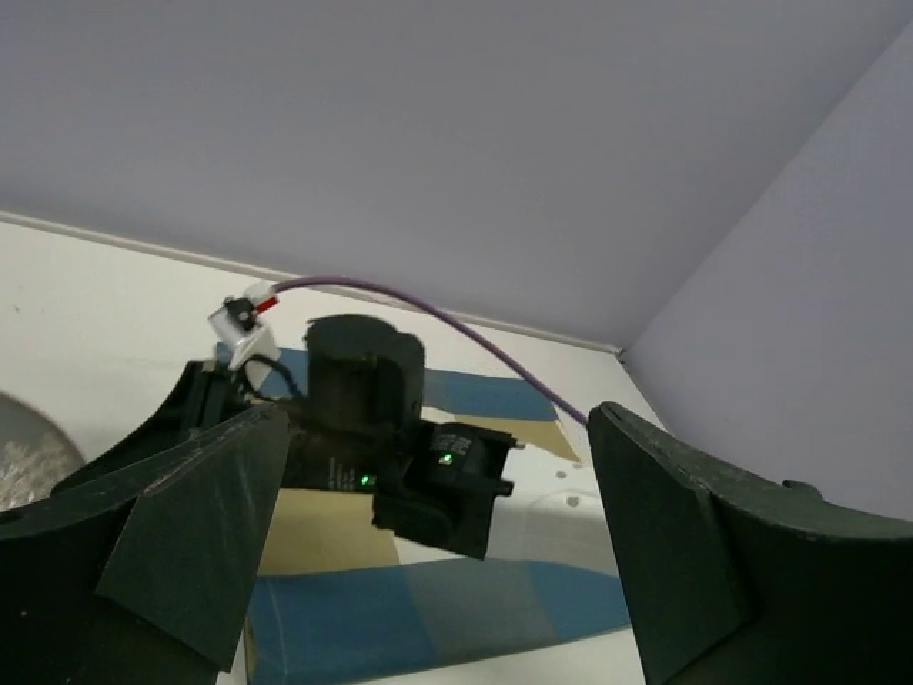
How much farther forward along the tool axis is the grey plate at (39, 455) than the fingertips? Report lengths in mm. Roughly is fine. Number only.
92
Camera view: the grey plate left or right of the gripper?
left
